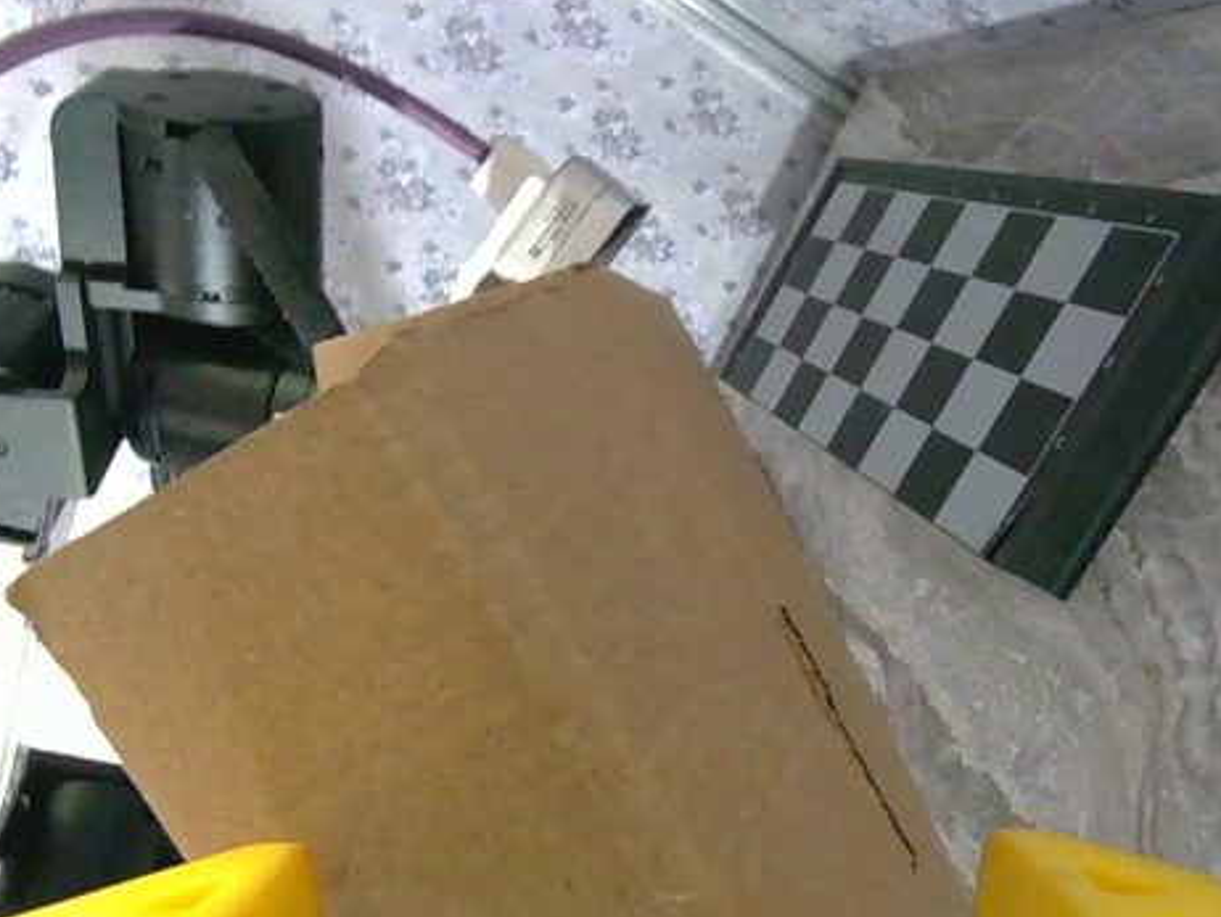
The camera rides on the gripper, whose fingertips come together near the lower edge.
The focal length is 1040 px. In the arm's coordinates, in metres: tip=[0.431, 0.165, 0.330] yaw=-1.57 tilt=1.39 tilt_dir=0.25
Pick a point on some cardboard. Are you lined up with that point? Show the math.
Cardboard: at (484, 632)
Going straight down, the gripper lands at: (649, 886)
Offset right in the image ≈ 0.009 m (measured parallel to the ground, though from here the point appears left of the landing spot)
Offset up in the image ≈ 0.012 m
Image right, in the arm's axes = (cos(yaw), sin(yaw)) = (cos(-1.57), sin(-1.57)) = (0.001, -1.000)
Image up, in the arm's axes = (-sin(yaw), cos(yaw)) = (1.000, 0.001)
Move = offset right × image right + offset up × image up = 0.009 × (0.001, -1.000) + 0.012 × (1.000, 0.001) = (0.012, -0.009) m
Goal = tip + move = (0.431, 0.165) + (0.012, -0.009) = (0.443, 0.156) m
Distance to move = √(0.012² + (-0.009)²) = 0.015 m
Lined up (within 0.02 m)? 0.015 < 0.02, so yes
